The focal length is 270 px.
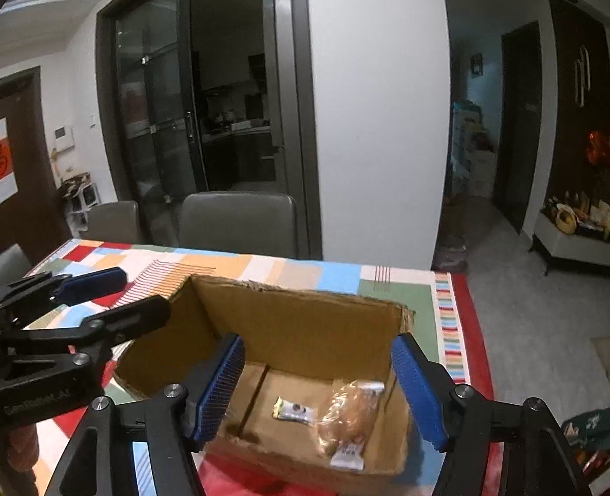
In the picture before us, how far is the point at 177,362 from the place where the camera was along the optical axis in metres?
0.259

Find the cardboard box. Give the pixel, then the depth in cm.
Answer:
(297, 312), 26.1 cm

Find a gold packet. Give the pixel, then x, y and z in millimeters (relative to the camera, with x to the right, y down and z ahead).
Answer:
(350, 417), at (46, 176, 241)

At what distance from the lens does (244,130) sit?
3.126 meters

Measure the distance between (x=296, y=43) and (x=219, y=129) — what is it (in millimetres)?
2693

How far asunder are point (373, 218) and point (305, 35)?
3.120ft

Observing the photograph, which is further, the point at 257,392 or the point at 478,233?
the point at 478,233

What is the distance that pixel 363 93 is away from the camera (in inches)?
40.29

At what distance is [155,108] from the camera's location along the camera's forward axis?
1407 millimetres

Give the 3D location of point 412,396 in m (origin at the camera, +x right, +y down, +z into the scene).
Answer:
(0.040, 0.056, 0.086)

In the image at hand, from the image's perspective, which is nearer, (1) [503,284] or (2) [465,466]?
(2) [465,466]

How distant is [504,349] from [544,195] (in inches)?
56.45

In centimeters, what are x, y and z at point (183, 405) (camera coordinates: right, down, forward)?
(-3.9, 4.9, 6.9)

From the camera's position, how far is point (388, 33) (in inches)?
33.16

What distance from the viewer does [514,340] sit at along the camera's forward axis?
1.083m

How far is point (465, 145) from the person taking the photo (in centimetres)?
284.7

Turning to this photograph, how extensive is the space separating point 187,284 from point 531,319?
176.8 centimetres

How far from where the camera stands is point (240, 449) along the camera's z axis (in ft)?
0.450

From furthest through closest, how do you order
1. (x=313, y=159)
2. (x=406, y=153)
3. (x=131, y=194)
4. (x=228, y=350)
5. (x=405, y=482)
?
(x=131, y=194)
(x=313, y=159)
(x=406, y=153)
(x=405, y=482)
(x=228, y=350)
